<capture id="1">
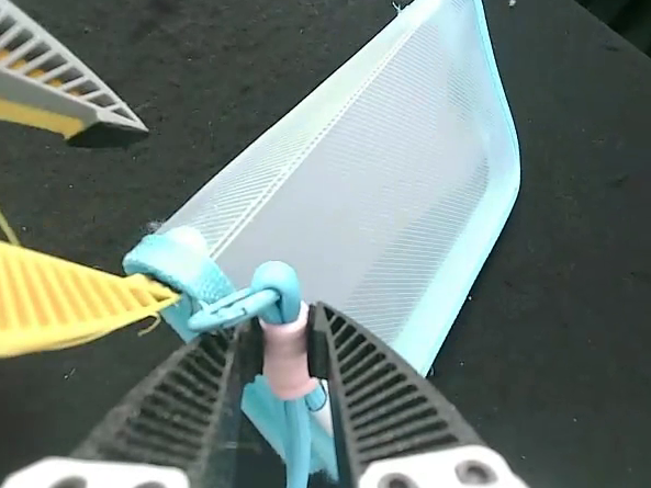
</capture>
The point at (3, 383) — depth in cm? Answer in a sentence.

Seen from the camera, the point at (3, 383) lies at a depth of 20.3 centimeters.

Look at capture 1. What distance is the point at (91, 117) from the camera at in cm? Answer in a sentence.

The z-distance from the camera to the point at (91, 117) is 14.0 centimeters.

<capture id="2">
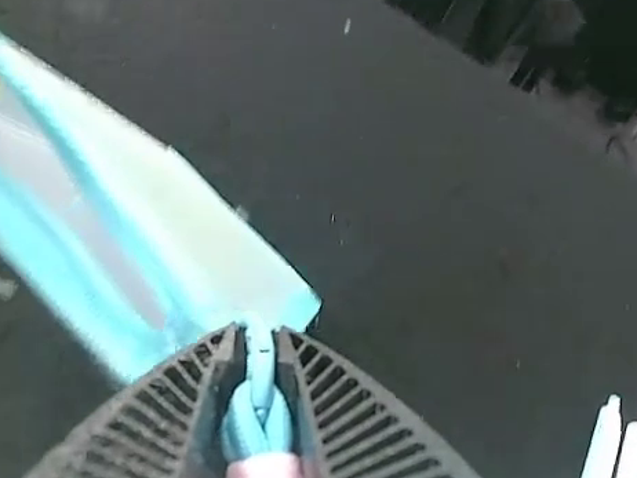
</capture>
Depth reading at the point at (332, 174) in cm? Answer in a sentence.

From the lens, the point at (332, 174) is about 37.3 centimeters away.

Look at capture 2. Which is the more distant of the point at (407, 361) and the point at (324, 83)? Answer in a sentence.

Of the point at (407, 361) and the point at (324, 83), the one with the larger depth is the point at (324, 83).

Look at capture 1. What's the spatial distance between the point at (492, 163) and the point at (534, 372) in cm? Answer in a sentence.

Between the point at (492, 163) and the point at (534, 372), the distance is 11.0 centimeters.

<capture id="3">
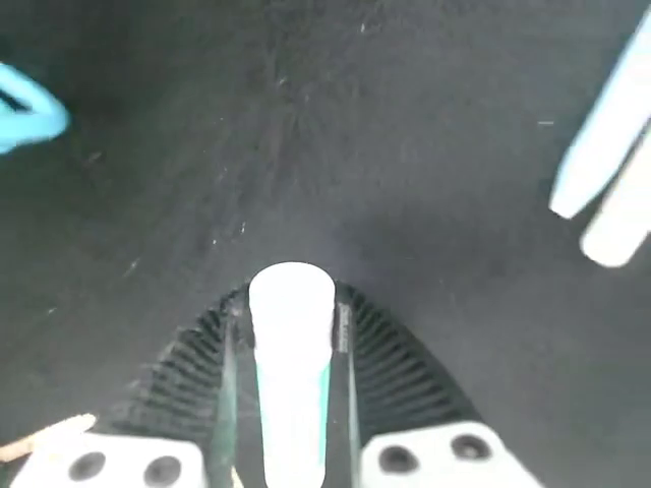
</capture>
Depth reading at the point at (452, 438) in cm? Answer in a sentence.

Seen from the camera, the point at (452, 438) lies at a depth of 7.8 centimeters.

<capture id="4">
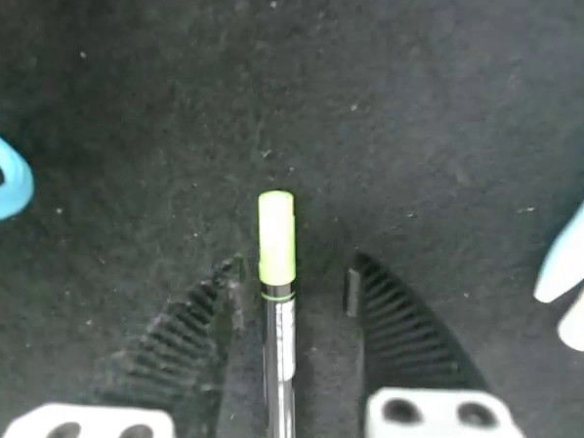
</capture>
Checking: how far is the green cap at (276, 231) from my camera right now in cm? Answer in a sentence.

Looking through the camera, the green cap at (276, 231) is about 12.3 centimeters away.

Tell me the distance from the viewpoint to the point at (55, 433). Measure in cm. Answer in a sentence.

From where the picture was taken, the point at (55, 433) is about 7.4 centimeters away.

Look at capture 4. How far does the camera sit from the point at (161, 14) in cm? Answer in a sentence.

The distance from the camera to the point at (161, 14) is 10.6 centimeters.

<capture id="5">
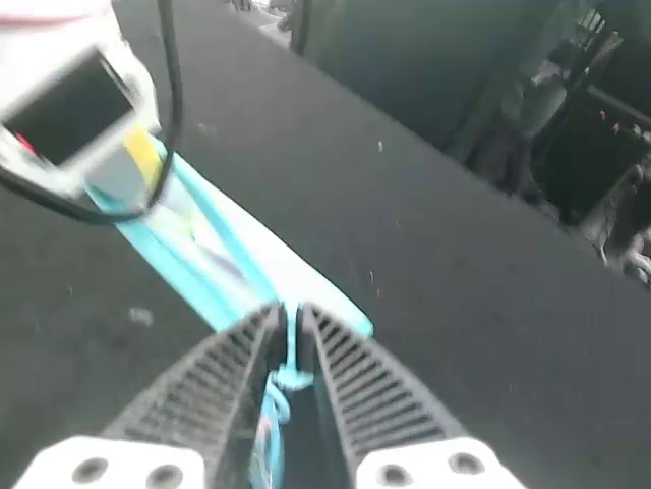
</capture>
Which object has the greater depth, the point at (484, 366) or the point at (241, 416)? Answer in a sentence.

Of the point at (484, 366) and the point at (241, 416), the one with the larger depth is the point at (484, 366).

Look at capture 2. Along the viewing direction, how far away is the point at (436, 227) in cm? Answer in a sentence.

The image puts the point at (436, 227) at a depth of 36.7 centimeters.

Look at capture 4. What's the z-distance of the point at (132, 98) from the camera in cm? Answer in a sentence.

Looking through the camera, the point at (132, 98) is about 11.4 centimeters away.

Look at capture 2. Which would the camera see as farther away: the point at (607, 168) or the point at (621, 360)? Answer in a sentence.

Checking the point at (607, 168) against the point at (621, 360), the farther from the camera turns out to be the point at (607, 168).

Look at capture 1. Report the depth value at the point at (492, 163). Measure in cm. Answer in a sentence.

In camera coordinates, the point at (492, 163) has a depth of 26.6 centimeters.

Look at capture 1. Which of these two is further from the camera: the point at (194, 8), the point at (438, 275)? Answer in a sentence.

Comparing the point at (194, 8) with the point at (438, 275), the object at greater depth is the point at (194, 8).

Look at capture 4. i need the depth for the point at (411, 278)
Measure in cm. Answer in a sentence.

The range from the camera to the point at (411, 278) is 13.4 centimeters.

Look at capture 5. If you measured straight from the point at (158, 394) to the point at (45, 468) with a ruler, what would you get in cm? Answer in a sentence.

A straight line from the point at (158, 394) to the point at (45, 468) would be 2.5 centimeters long.

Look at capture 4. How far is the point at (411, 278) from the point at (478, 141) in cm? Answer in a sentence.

Measured point to point, the point at (411, 278) and the point at (478, 141) are 4.5 centimeters apart.

